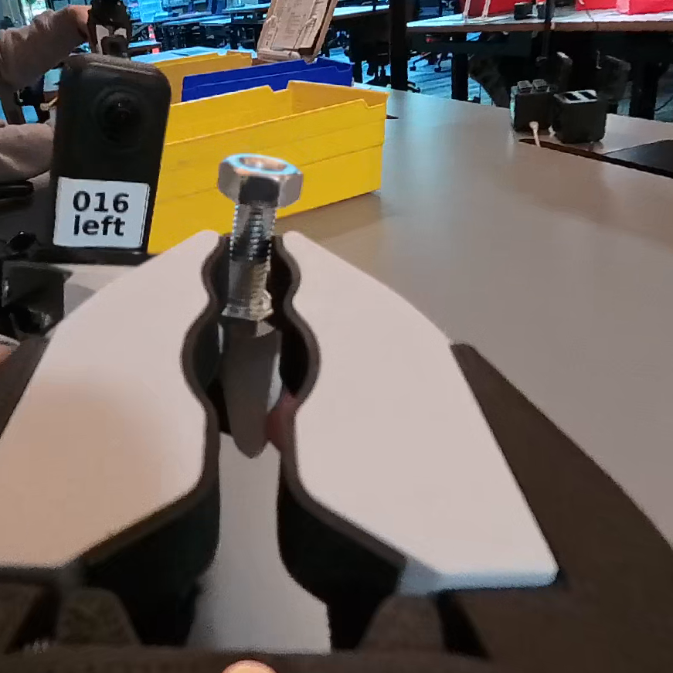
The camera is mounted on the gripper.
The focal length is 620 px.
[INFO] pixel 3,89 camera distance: 1133 mm
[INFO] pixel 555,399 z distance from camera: 349 mm
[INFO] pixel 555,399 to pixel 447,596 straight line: 297 mm
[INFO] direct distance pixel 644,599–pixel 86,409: 67 mm
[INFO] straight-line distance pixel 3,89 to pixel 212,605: 1245 mm
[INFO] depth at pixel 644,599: 71 mm
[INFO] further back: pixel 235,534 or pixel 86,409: pixel 235,534
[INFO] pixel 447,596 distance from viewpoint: 69 mm
